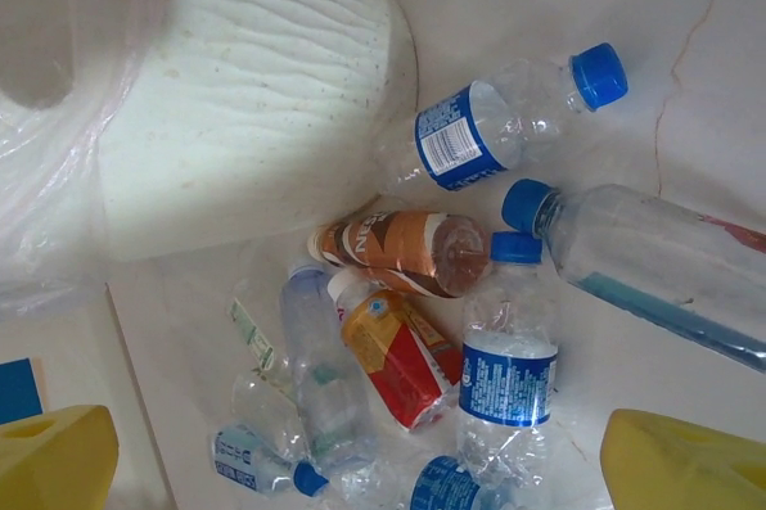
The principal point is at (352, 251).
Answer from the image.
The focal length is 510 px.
> Along the camera's axes (x right, y down, z forward), how many cm is the blue-labelled bottle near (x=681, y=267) from the gripper's fingertips in x, in y, and in z? Make each value positive if it lies on that axis's positive side of the fingertips.
[15.3, -2.6, 14.0]
